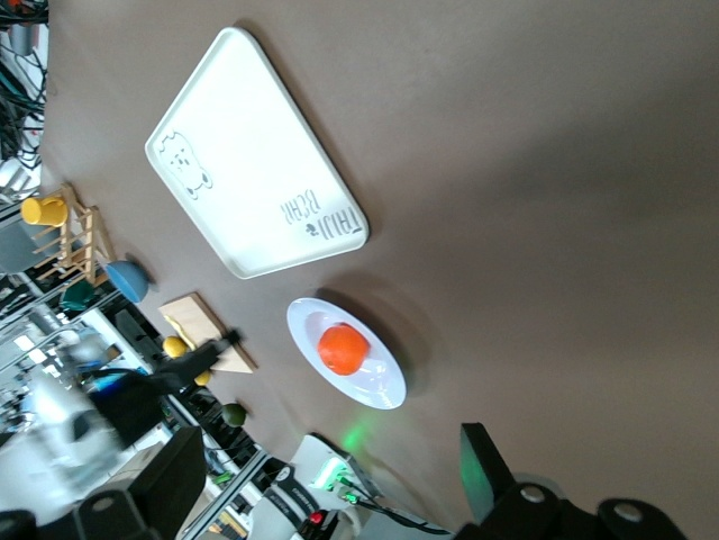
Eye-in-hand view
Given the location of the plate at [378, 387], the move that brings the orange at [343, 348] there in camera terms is 0.051 m right, 0.072 m down and 0.064 m forward.
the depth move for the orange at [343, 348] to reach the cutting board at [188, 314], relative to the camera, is farther
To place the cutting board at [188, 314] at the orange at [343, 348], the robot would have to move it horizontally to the right in the image.
